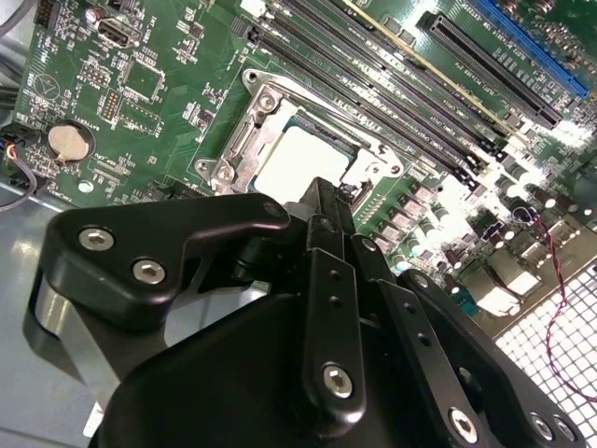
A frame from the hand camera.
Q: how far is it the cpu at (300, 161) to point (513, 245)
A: Around 0.149m.
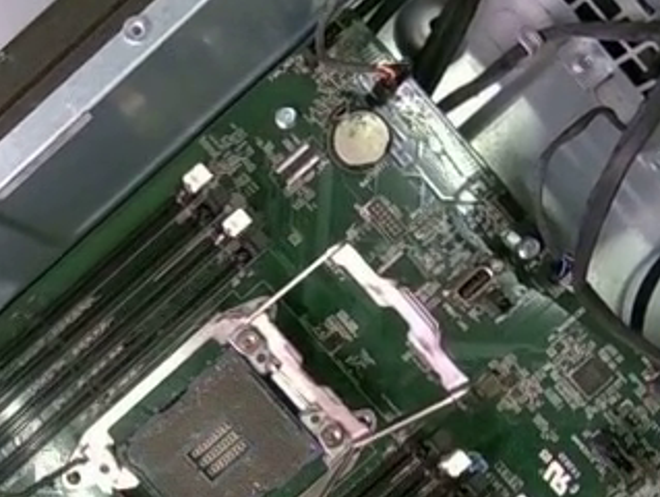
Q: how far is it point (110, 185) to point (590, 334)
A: Around 0.183m.
